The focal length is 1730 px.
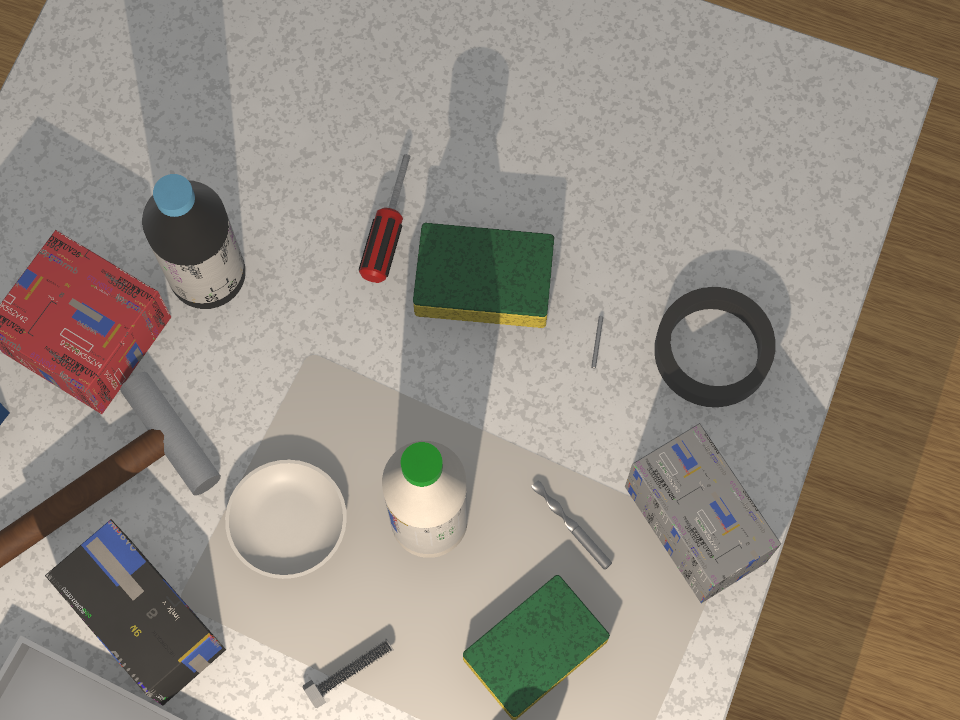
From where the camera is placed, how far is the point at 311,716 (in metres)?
1.373

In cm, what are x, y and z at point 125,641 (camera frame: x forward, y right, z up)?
(131.6, -26.9, -21.4)

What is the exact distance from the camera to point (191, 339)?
1.470 meters

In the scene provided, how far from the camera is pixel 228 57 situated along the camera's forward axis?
155.1 centimetres

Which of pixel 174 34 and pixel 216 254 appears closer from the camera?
pixel 216 254

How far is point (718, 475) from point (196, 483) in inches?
16.51

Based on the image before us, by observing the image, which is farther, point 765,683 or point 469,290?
point 765,683

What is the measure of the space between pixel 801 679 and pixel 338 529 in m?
0.884

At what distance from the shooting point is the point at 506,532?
1418mm

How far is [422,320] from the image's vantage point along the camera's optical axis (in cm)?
147.5

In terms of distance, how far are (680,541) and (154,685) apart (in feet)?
1.366

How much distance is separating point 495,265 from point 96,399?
34.7 centimetres

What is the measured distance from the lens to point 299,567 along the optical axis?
4.586 ft

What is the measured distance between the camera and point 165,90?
1541mm

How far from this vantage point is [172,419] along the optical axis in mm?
1423

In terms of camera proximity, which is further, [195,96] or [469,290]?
[195,96]

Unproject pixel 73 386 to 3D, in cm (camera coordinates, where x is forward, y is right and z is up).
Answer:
(139.6, -32.7, -2.1)
